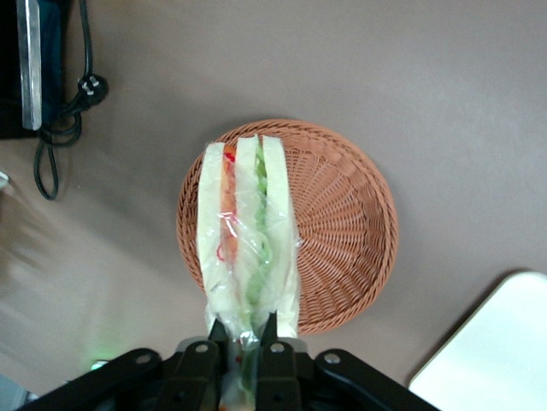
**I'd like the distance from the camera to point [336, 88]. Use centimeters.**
41.8 centimeters

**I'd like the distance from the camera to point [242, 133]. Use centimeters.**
40.7 centimeters

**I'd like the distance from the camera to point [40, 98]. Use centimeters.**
40.8 centimeters

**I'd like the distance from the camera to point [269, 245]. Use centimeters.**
13.7 centimeters

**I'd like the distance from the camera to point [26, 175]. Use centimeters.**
55.8 centimeters

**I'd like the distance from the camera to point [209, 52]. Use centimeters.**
43.9 centimeters

